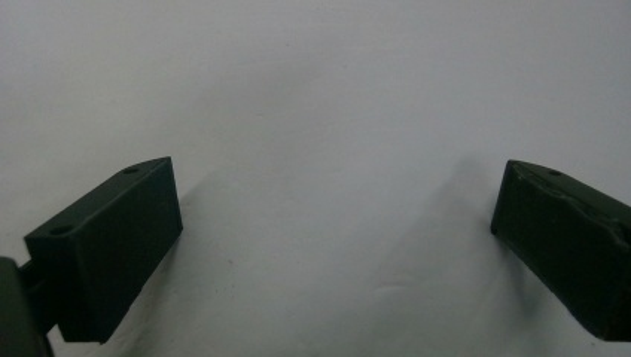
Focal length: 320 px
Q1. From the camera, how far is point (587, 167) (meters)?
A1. around 0.108 meters

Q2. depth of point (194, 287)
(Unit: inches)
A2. around 3.5 inches

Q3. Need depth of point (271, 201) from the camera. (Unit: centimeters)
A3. around 10.0 centimeters

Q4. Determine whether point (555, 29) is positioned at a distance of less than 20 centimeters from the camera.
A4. yes

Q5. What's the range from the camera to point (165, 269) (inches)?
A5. around 3.6 inches

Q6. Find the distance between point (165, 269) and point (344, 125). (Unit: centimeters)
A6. around 7.2 centimeters

